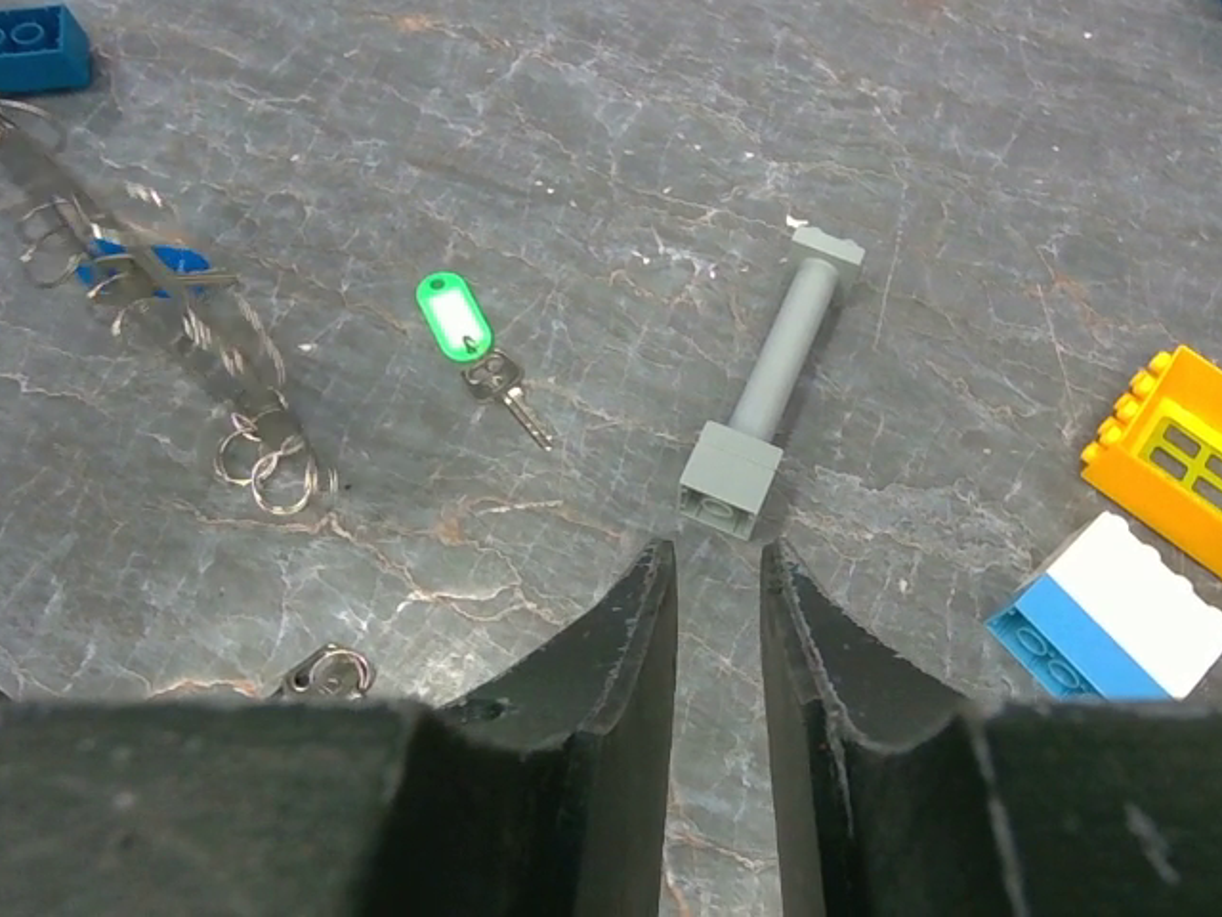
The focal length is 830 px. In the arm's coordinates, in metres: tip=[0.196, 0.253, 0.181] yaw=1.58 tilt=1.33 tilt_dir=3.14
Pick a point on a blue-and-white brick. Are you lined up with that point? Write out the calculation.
Blue-and-white brick: at (1110, 629)
Where the gripper would land if lowered vertically: (686, 706)
Error right in the picture ~ 0.151 m
Error up in the picture ~ 0.025 m
Picture right, in the arm's axes = (cos(yaw), sin(yaw)) = (cos(1.58), sin(1.58)) = (-0.009, 1.000)
Picture up, in the arm's axes = (-sin(yaw), cos(yaw)) = (-1.000, -0.009)
Move = error right * picture right + error up * picture up = 0.151 * (-0.009, 1.000) + 0.025 * (-1.000, -0.009) = (-0.026, 0.151) m
New position = tip + move = (0.196, 0.253) + (-0.026, 0.151) = (0.170, 0.404) m
Length of the move = sqrt((-0.026)**2 + 0.151**2) = 0.153 m
Lined up (within 0.02 m)? 0.153 >= 0.02, so no
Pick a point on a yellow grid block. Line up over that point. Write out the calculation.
Yellow grid block: at (1211, 467)
Where the gripper would land if lowered vertically: (686, 706)
Error right in the picture ~ 0.229 m
Error up in the picture ~ 0.106 m
Picture right, in the arm's axes = (cos(yaw), sin(yaw)) = (cos(1.58), sin(1.58)) = (-0.009, 1.000)
Picture up, in the arm's axes = (-sin(yaw), cos(yaw)) = (-1.000, -0.009)
Move = error right * picture right + error up * picture up = 0.229 * (-0.009, 1.000) + 0.106 * (-1.000, -0.009) = (-0.108, 0.228) m
New position = tip + move = (0.196, 0.253) + (-0.108, 0.228) = (0.088, 0.481) m
Length of the move = sqrt((-0.108)**2 + 0.228**2) = 0.252 m
Already lined up (within 0.02 m)? 0.252 >= 0.02, so no
